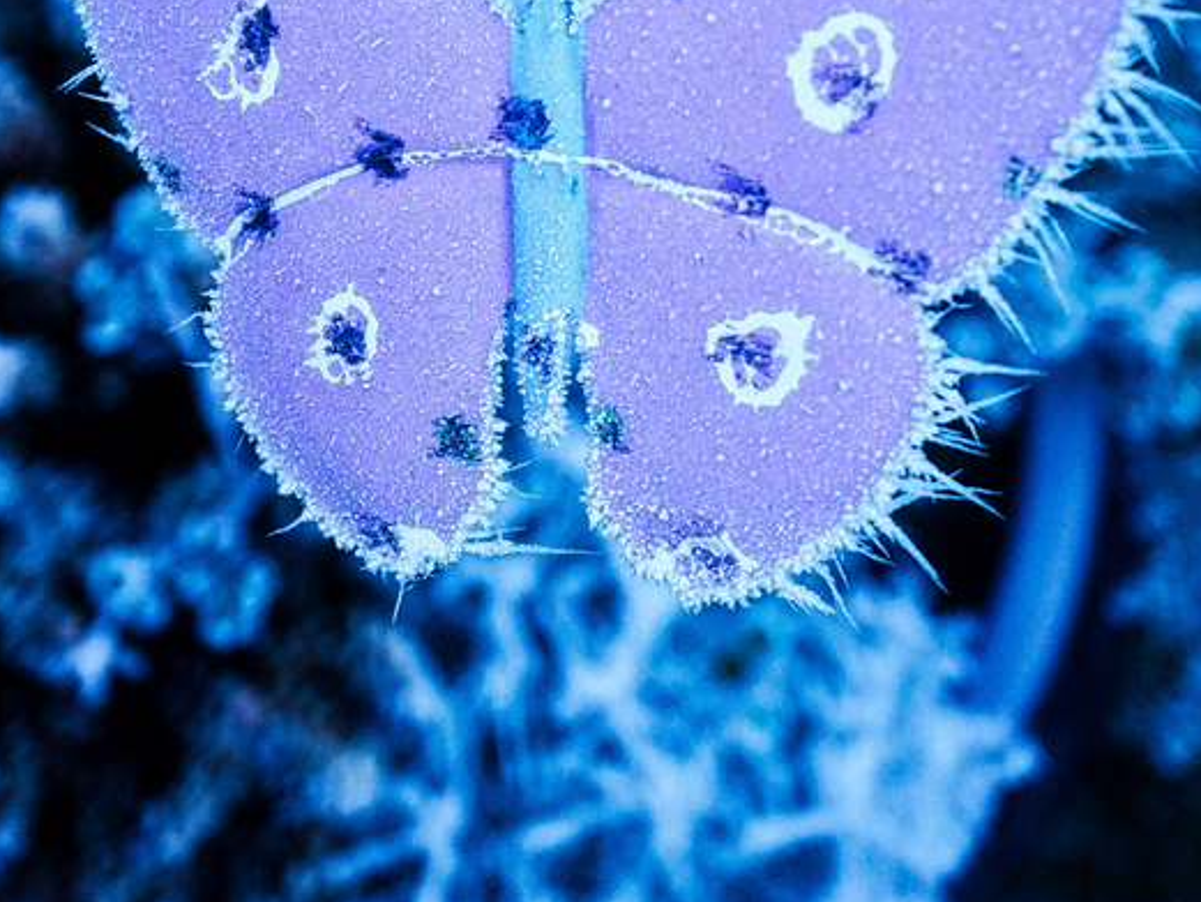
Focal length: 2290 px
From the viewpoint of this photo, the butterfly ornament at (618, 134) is 17.3cm away.
